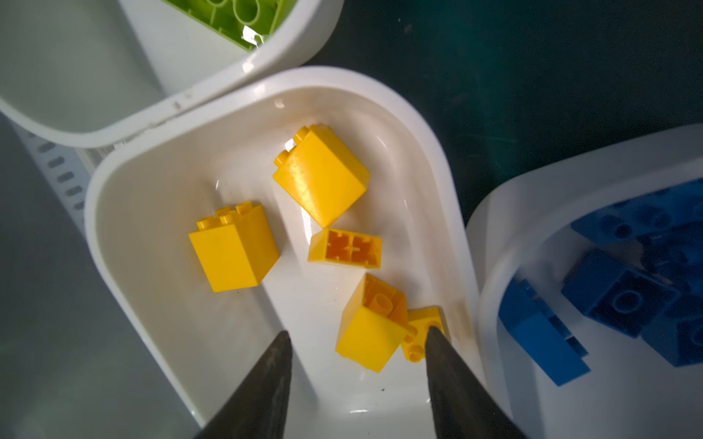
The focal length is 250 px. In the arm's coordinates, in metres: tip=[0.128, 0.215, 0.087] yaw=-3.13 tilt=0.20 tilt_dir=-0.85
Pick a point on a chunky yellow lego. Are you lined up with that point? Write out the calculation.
Chunky yellow lego: at (320, 172)
Spot straight below the gripper: (361, 272)
Offset right in the image ≈ -0.020 m
Offset up in the image ≈ 0.053 m
Image right, in the arm's axes = (cos(yaw), sin(yaw)) = (cos(-3.13), sin(-3.13)) = (-1.000, -0.012)
Image up, in the arm's axes = (-sin(yaw), cos(yaw)) = (0.012, -1.000)
Move = offset right · image right + offset up · image up = -0.020 · (-1.000, -0.012) + 0.053 · (0.012, -1.000) = (0.021, -0.053) m
Goal = tip + move = (0.128, 0.215) + (0.021, -0.053) = (0.149, 0.162) m
Distance to move = √(0.021² + (-0.053)²) = 0.057 m
Lined up (within 0.02 m)? 0.057 ≥ 0.02, so no
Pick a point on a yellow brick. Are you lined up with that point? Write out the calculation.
Yellow brick: at (374, 314)
Spot straight below the gripper: (361, 272)
Offset right in the image ≈ 0.008 m
Offset up in the image ≈ -0.024 m
Image right, in the arm's axes = (cos(yaw), sin(yaw)) = (cos(-3.13), sin(-3.13)) = (-1.000, -0.012)
Image up, in the arm's axes = (-sin(yaw), cos(yaw)) = (0.012, -1.000)
Move = offset right · image right + offset up · image up = 0.008 · (-1.000, -0.012) + (-0.024) · (0.012, -1.000) = (-0.008, 0.024) m
Goal = tip + move = (0.128, 0.215) + (-0.008, 0.024) = (0.120, 0.239) m
Distance to move = √((-0.008)² + 0.024²) = 0.025 m
Lined up (within 0.02 m)? 0.025 ≥ 0.02, so no
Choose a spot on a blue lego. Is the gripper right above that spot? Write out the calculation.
Blue lego: at (535, 328)
Spot straight below the gripper: (361, 272)
Offset right in the image ≈ 0.094 m
Offset up in the image ≈ -0.023 m
Image right, in the arm's axes = (cos(yaw), sin(yaw)) = (cos(-3.13), sin(-3.13)) = (-1.000, -0.012)
Image up, in the arm's axes = (-sin(yaw), cos(yaw)) = (0.012, -1.000)
Move = offset right · image right + offset up · image up = 0.094 · (-1.000, -0.012) + (-0.023) · (0.012, -1.000) = (-0.094, 0.022) m
Goal = tip + move = (0.128, 0.215) + (-0.094, 0.022) = (0.034, 0.237) m
Distance to move = √((-0.094)² + 0.022²) = 0.097 m
Lined up (within 0.02 m)? 0.097 ≥ 0.02, so no
